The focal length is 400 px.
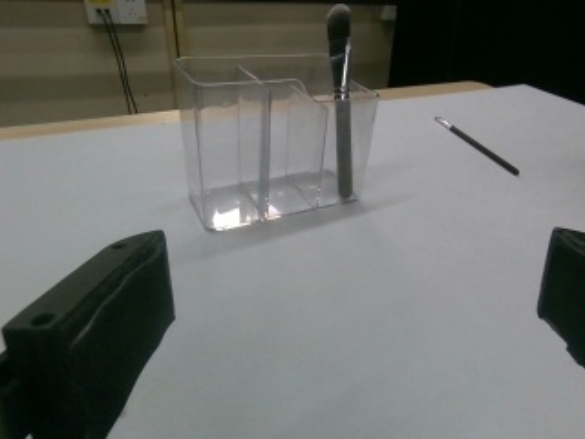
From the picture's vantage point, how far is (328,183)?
294mm

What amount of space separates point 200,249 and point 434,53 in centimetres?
147.1

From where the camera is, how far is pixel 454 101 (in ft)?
1.836

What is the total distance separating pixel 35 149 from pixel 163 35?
116.7 cm

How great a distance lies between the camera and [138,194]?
12.20 inches

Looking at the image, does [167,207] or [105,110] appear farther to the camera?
[105,110]

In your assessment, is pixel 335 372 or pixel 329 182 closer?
pixel 335 372

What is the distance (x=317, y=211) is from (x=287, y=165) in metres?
0.053

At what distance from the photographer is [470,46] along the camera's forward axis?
137.3 cm

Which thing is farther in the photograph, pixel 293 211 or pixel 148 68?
pixel 148 68

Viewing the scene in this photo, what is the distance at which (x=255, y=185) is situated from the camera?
0.875ft

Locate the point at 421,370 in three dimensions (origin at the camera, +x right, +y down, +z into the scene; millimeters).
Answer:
(64, 75, 193)

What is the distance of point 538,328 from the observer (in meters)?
0.218

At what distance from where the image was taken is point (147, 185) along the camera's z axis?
0.322m

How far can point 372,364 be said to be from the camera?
0.639 ft

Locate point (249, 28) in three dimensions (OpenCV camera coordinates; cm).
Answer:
(-16.1, -72.2, 150.7)

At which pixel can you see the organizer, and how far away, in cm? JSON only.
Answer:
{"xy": [293, 152], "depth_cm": 26.5}

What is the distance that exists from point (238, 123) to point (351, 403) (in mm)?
163
